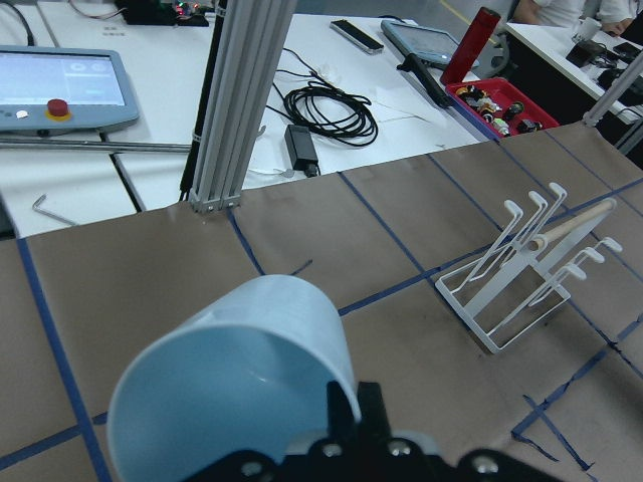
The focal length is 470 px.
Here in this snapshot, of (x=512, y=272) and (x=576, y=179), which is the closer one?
(x=512, y=272)

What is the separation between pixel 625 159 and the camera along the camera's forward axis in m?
1.294

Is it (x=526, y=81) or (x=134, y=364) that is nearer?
(x=134, y=364)

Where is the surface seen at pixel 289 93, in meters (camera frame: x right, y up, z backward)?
(-0.076, 0.334, -1.044)

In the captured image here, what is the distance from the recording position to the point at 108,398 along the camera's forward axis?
1.496 feet

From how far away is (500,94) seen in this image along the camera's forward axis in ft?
4.780

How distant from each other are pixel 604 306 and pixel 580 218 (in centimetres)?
27.6

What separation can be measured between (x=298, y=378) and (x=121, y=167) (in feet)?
2.179

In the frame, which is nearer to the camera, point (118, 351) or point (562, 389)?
point (118, 351)

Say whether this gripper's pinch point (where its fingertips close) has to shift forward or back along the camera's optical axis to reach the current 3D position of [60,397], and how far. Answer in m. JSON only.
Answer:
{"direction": "forward", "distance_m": 0.282}

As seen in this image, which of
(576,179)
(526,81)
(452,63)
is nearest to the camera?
(576,179)

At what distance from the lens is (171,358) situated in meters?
0.163

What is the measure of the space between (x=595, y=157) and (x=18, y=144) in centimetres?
129.9

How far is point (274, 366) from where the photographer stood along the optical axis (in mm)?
206

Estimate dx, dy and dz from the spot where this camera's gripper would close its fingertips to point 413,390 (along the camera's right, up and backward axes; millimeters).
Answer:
(99, -126, -420)

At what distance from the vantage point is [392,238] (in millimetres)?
751

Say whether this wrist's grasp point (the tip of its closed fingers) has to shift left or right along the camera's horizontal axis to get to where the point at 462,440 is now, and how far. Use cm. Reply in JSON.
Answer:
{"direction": "right", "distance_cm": 15.3}

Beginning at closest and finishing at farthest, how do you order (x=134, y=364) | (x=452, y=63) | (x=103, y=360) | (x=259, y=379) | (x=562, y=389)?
1. (x=134, y=364)
2. (x=259, y=379)
3. (x=103, y=360)
4. (x=562, y=389)
5. (x=452, y=63)

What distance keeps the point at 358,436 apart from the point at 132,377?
72 millimetres

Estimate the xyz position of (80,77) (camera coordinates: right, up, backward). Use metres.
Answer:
(-0.426, 0.290, -0.815)

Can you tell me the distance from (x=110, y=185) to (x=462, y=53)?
3.381 feet

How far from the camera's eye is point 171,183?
2.525 ft

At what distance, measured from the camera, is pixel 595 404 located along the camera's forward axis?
665 millimetres

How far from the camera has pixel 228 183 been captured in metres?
0.621

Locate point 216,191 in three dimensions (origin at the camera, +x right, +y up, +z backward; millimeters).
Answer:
(-143, 69, -619)

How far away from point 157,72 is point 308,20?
1.927 ft

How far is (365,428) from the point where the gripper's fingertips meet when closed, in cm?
3.3
